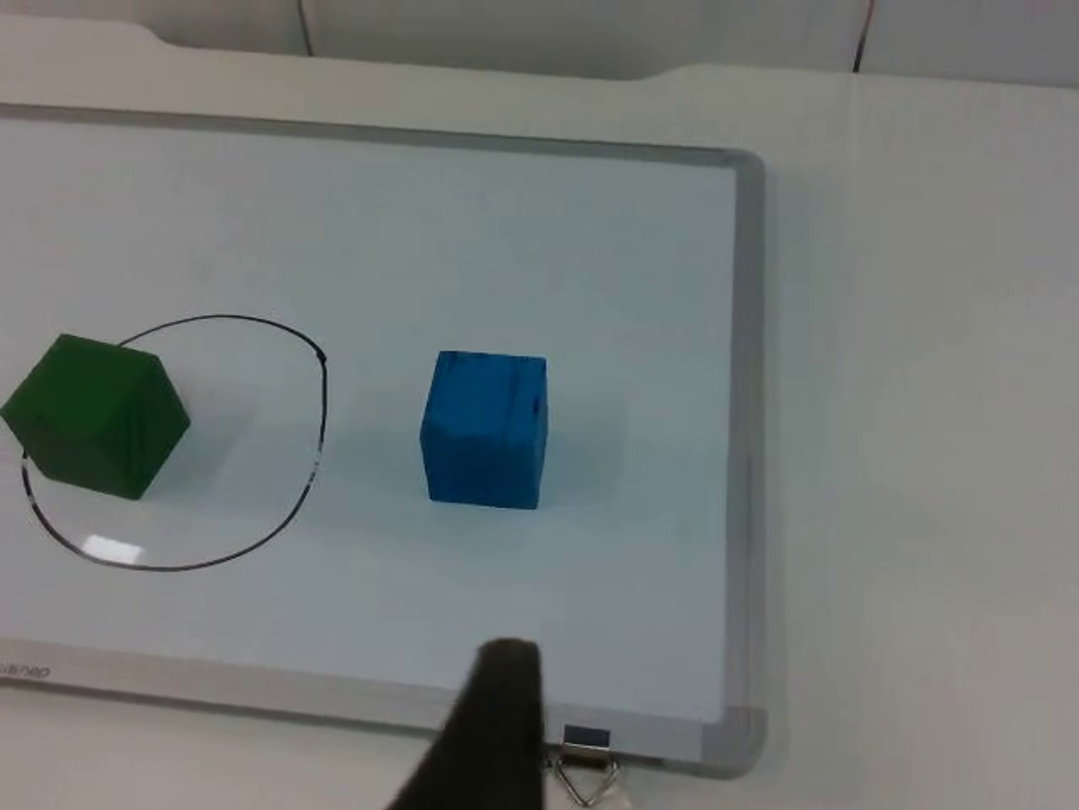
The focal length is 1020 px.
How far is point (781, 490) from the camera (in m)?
0.479
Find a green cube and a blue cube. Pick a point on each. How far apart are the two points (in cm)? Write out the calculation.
Green cube: pixel (98, 417), depth ≈ 44.6 cm
Blue cube: pixel (484, 417), depth ≈ 43.8 cm
Offset in the image plane ≈ 16.6 cm
Depth offset = 44.6 − 43.8 = 0.8 cm
Total distance = √(offset in the image plane² + depth offset²) = √(16.6² + 0.8²) = 16.6 cm
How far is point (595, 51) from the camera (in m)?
0.740
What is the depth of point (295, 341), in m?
0.545
